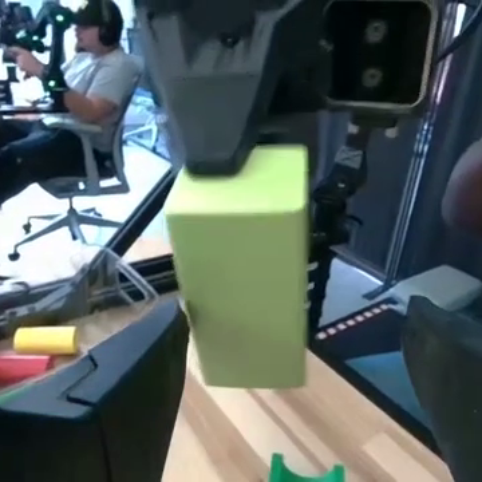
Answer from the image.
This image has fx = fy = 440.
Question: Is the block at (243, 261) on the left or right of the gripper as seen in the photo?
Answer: Left.

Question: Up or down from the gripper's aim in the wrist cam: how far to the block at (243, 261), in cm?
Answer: Up: 1.9 cm.

